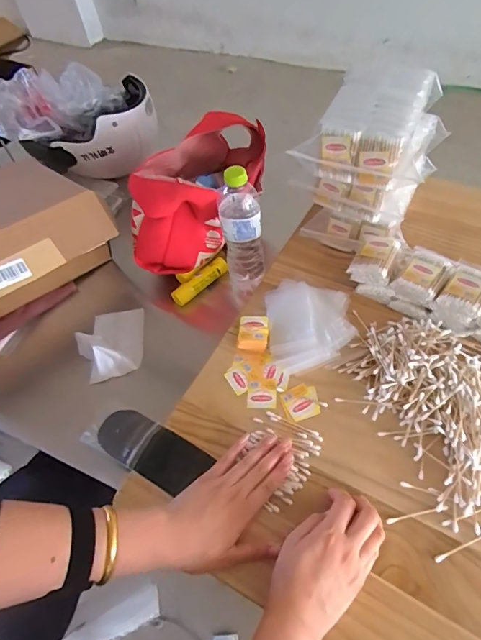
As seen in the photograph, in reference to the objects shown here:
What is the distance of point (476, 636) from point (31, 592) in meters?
0.404

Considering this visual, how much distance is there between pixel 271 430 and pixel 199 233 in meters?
0.346

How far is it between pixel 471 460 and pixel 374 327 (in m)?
0.208

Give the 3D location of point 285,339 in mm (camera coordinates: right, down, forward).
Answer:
(67, 27, 597)

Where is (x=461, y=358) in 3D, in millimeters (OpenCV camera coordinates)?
(297, 51, 537)

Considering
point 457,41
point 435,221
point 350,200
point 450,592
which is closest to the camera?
point 450,592

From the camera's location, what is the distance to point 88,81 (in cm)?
86.0

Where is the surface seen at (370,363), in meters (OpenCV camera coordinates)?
(0.180, 0.059, 0.558)

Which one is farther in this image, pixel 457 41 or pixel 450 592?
pixel 457 41

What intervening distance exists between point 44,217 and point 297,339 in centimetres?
43.1

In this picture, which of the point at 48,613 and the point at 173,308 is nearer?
the point at 48,613

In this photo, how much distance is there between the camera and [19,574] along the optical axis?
0.334 m

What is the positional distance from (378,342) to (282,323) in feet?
0.455

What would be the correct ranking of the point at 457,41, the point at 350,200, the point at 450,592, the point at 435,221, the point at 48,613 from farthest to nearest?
the point at 457,41 > the point at 435,221 > the point at 350,200 > the point at 48,613 > the point at 450,592

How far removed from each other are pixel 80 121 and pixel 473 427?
0.905 m

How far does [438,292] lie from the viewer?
1.839 ft

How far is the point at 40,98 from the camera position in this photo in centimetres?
83.0

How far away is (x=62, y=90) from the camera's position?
2.713 feet

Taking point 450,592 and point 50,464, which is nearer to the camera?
point 450,592

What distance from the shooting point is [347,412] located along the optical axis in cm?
53.4

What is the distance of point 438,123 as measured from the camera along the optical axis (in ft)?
2.160

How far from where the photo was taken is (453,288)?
55.1 centimetres

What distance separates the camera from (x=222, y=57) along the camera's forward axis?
2158 millimetres
